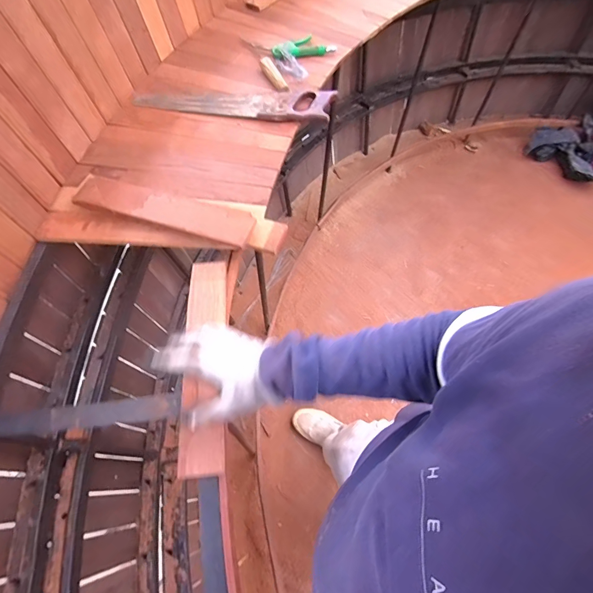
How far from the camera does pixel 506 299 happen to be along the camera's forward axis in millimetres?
1524

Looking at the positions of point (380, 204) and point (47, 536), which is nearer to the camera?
point (47, 536)

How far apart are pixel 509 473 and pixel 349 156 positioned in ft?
6.260

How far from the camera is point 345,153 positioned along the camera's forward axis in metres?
1.893

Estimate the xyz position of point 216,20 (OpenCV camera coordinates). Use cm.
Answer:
(-22.9, -78.9, 104.4)

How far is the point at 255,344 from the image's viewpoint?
0.468 metres

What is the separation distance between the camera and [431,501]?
0.754 feet

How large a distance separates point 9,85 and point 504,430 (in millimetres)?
848

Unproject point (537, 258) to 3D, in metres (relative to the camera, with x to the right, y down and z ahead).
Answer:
(1.067, -0.169, 1.613)

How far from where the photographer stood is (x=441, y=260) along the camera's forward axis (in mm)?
1647

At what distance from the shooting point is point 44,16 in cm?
65.8

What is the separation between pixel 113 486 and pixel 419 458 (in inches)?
34.60

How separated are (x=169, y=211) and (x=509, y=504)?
2.068ft

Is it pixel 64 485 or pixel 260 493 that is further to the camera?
pixel 260 493

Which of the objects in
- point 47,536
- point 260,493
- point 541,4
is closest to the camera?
point 47,536

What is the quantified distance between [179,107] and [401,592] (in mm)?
944

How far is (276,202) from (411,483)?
1.526 m

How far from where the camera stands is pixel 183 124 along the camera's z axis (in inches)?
32.40

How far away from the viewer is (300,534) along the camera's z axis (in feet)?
3.812

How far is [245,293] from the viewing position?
1.534 meters

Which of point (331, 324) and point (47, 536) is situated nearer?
point (47, 536)

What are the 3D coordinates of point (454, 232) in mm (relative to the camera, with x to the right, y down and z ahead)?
(747, -305, 1725)

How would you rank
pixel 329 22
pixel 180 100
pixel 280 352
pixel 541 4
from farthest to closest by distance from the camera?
pixel 541 4 → pixel 329 22 → pixel 180 100 → pixel 280 352
